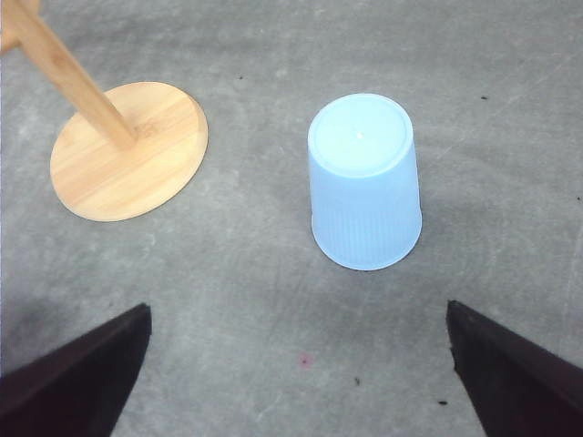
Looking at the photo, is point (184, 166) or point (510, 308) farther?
point (184, 166)

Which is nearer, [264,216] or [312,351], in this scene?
[312,351]

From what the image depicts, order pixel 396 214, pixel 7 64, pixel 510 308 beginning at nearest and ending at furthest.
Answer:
pixel 396 214 → pixel 510 308 → pixel 7 64

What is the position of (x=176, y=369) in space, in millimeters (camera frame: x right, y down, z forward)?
(-87, 107, 291)

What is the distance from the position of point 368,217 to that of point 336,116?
0.198 ft

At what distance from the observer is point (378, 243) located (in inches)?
10.58

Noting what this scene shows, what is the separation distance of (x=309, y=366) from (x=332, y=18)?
340mm

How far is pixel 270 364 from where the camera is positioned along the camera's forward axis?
282 millimetres

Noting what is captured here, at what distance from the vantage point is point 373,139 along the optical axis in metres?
0.221

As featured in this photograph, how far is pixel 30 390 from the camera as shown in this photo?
7.6 cm

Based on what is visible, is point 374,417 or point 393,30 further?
point 393,30

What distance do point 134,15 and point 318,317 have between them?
1.362 feet

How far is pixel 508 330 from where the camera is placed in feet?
0.329

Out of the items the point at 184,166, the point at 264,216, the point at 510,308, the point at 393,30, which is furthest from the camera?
the point at 393,30

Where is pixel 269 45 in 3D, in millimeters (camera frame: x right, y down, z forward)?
(-31, -177, 424)

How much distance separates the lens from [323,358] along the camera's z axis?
0.915ft

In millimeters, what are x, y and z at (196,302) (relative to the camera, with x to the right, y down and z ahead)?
(-78, 64, 311)

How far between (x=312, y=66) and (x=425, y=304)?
248 mm

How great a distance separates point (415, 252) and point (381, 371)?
0.088m

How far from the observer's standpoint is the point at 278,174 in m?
0.351

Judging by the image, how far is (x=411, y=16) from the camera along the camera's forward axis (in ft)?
1.345

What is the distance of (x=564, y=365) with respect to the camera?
0.284 ft

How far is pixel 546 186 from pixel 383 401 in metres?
0.197
